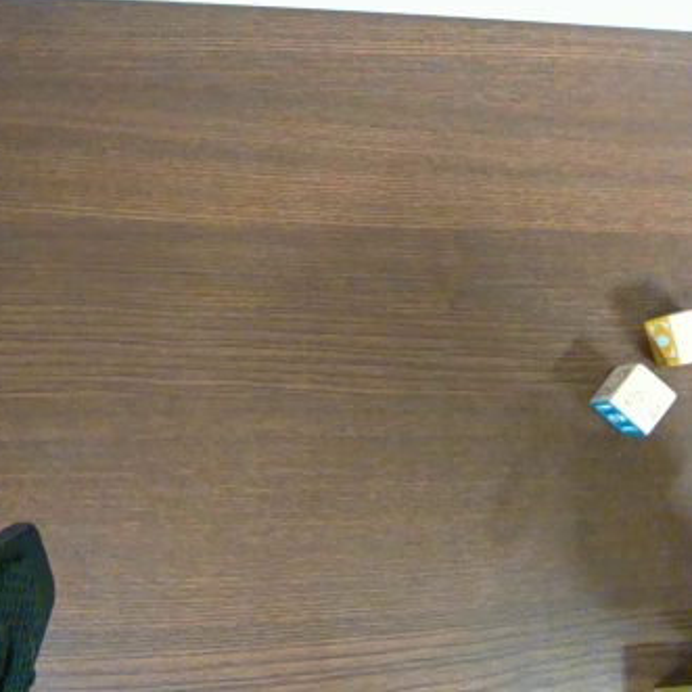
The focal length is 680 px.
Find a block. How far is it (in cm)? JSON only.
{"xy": [634, 398], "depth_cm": 39.3}
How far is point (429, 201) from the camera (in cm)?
43.4
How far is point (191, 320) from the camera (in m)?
0.405
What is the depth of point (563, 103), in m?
0.457
